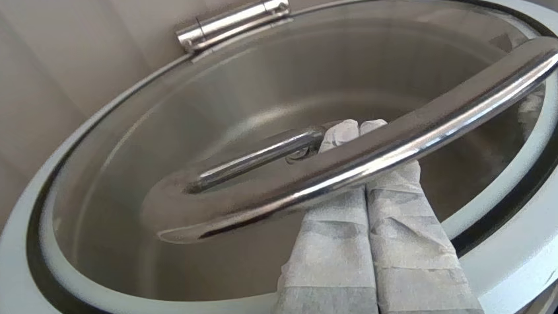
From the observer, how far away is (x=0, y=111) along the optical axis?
0.407 meters

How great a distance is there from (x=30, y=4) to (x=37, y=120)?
4.11 inches

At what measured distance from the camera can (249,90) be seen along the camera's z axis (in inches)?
15.14

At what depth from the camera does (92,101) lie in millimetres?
435

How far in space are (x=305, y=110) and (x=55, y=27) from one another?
0.228 metres

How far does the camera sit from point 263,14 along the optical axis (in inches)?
16.82

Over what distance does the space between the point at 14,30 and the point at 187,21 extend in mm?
142

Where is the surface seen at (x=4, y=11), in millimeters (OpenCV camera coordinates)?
(-221, -118, 373)

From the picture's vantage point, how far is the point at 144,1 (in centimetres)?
41.1

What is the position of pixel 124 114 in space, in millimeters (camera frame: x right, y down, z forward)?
(-115, -32, 335)

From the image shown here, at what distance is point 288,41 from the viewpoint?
374mm

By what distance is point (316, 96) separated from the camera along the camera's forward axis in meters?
0.385

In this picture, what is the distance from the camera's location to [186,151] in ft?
1.163

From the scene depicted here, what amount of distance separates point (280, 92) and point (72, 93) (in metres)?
0.197

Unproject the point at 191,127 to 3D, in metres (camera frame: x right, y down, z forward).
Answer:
(-0.071, -0.024, 0.361)

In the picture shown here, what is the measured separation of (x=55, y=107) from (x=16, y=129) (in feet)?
0.126

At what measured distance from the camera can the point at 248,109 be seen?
15.26 inches
